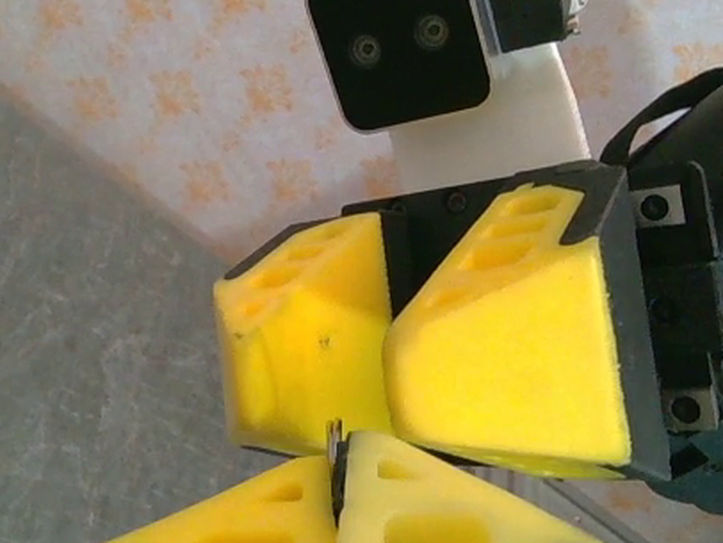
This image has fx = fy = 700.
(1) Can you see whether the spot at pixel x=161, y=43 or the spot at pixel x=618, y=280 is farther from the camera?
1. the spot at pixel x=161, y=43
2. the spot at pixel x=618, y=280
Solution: 1
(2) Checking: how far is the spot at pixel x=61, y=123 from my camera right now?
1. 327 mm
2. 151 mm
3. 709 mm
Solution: 3
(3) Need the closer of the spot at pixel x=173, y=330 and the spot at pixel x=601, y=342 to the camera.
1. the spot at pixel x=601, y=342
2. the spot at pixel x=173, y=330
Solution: 1
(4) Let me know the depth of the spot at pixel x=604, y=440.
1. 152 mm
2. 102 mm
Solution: 2
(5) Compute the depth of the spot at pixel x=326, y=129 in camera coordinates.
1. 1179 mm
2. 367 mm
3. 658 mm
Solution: 3
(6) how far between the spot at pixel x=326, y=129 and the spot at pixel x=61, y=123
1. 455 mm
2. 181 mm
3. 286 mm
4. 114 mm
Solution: 3
